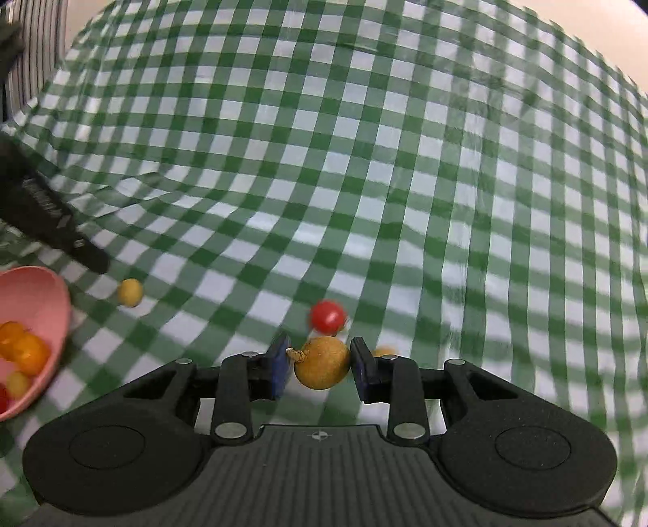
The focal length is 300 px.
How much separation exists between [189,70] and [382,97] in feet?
1.047

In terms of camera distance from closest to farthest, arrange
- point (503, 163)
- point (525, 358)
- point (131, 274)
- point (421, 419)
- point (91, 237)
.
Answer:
point (421, 419)
point (525, 358)
point (131, 274)
point (91, 237)
point (503, 163)

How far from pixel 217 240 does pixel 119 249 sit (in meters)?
0.127

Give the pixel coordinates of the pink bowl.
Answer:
(44,291)

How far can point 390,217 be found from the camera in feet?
1.189

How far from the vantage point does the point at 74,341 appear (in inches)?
8.16

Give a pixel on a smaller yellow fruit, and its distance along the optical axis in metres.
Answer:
(129, 291), 0.252 metres

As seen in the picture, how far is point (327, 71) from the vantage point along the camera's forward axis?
379 mm

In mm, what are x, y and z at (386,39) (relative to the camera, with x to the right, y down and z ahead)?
(98, -349, 348)

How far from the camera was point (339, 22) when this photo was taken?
0.345m

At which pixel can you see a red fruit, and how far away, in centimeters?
(327, 315), 25.7 centimeters

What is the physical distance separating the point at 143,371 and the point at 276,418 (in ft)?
0.377

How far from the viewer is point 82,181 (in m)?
0.383

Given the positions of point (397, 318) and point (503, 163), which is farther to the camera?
point (503, 163)

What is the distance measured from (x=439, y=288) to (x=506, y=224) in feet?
0.463

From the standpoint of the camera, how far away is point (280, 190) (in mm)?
394

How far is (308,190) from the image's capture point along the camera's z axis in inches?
15.34

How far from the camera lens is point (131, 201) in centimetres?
37.0

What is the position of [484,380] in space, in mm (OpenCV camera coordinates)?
(48, 32, 75)

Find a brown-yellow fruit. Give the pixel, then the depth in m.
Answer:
[322,369], 0.124 m
